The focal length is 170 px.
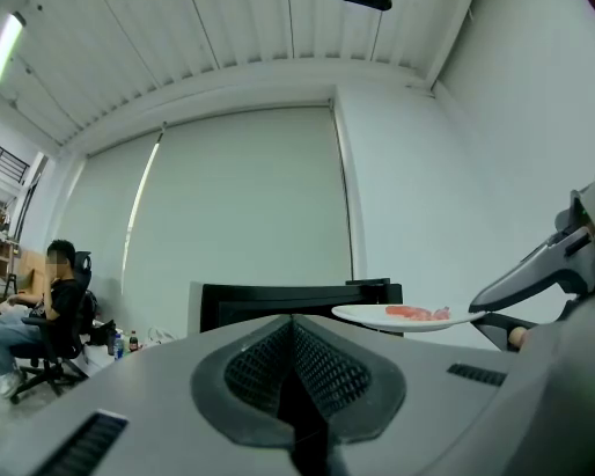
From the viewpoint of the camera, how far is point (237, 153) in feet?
4.30

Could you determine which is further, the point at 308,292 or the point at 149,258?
the point at 149,258

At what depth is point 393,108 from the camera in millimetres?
1100

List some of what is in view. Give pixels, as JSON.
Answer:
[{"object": "plate", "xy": [375, 316]}]

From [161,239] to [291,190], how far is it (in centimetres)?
109.9

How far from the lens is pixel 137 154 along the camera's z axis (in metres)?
1.43

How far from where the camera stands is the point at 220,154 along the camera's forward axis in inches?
52.08

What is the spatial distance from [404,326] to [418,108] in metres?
1.77

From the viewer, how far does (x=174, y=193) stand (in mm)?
1264

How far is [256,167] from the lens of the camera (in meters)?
1.26

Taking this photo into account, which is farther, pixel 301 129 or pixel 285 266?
pixel 301 129

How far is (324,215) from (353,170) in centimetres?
35.3

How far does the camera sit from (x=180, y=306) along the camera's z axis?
1.05 metres

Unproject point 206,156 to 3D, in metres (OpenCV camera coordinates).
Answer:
(-0.793, -0.709, 1.329)

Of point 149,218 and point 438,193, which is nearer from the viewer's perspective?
point 438,193

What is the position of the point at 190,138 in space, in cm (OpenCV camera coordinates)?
(-105.7, -98.7, 140.8)

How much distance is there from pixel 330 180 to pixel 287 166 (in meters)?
0.34

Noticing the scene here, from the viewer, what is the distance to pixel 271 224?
1.15 meters
